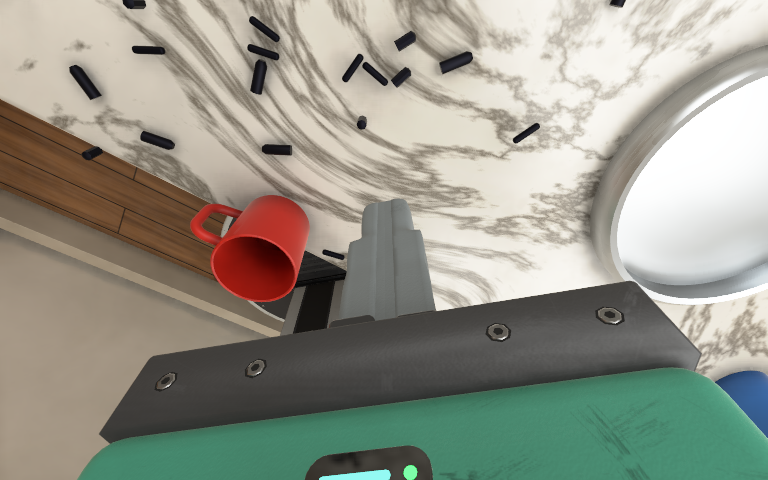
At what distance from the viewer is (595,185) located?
1.430 ft

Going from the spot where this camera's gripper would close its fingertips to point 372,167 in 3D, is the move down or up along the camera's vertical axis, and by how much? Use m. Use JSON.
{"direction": "up", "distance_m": 0.076}

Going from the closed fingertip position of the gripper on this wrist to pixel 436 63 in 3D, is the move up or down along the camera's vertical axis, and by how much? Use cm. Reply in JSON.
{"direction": "up", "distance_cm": 17.0}

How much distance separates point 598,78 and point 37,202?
1737 millimetres

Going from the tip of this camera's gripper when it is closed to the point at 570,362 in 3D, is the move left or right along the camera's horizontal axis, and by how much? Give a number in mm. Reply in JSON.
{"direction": "right", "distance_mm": 30}

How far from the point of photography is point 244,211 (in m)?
0.42

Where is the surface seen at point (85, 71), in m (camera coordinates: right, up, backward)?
(-0.306, 0.173, -0.367)

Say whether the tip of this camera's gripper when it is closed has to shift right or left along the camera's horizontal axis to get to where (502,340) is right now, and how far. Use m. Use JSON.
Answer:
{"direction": "right", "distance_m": 0.020}

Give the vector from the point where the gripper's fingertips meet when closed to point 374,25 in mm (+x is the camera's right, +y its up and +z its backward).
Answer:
(-11, 197, -181)

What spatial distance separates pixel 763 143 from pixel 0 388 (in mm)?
1633

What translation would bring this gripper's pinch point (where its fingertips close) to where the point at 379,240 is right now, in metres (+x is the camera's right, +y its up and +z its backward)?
(-0.004, -0.010, 0.032)

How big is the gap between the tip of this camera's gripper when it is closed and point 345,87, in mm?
263

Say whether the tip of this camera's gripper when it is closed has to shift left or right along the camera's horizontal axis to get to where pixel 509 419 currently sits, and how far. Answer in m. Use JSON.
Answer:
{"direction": "right", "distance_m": 0.017}

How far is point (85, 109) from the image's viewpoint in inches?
15.26

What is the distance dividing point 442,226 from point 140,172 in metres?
1.21

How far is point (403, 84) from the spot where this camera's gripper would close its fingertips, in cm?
26.0

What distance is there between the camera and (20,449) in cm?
89.6

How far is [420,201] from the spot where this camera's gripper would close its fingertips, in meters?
0.29

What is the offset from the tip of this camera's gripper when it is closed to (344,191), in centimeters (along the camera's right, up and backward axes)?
(-5.1, 5.0, -27.5)

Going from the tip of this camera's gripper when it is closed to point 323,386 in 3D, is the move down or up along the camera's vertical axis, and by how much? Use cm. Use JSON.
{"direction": "down", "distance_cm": 3.7}
